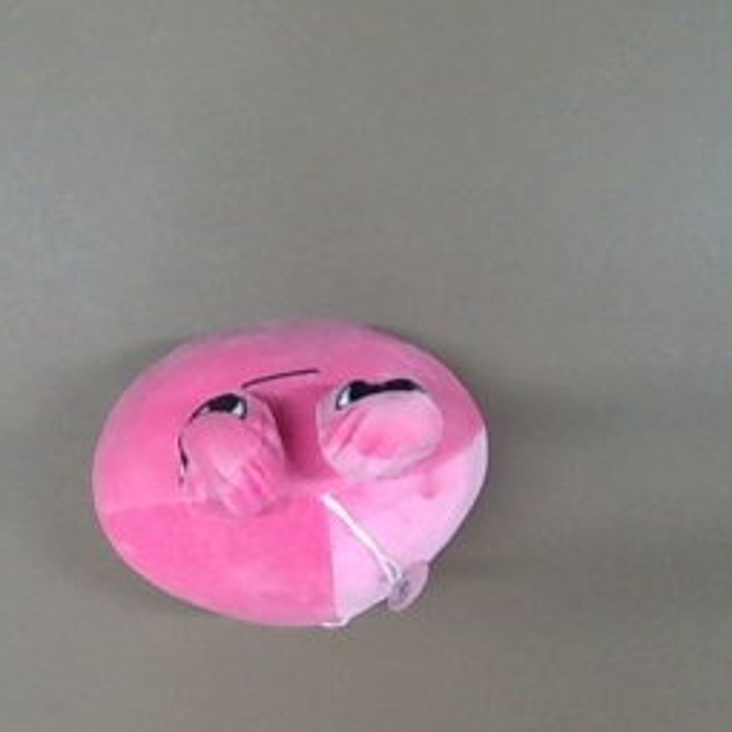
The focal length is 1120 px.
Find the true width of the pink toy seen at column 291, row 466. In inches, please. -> Around 7.2 in, I'd say.
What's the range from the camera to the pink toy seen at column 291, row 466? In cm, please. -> Its depth is about 47.6 cm.
